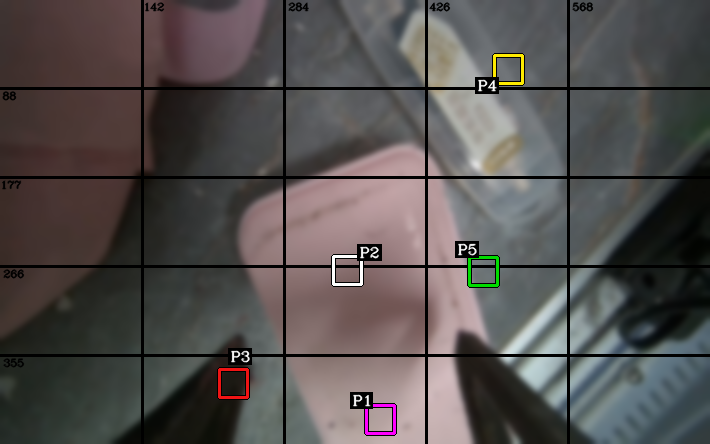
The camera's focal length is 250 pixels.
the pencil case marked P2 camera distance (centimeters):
11.1
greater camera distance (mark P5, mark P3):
mark P5
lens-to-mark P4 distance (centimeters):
12.4
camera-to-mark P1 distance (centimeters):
12.1
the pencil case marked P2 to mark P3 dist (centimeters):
5.5
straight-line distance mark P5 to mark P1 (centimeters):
9.0
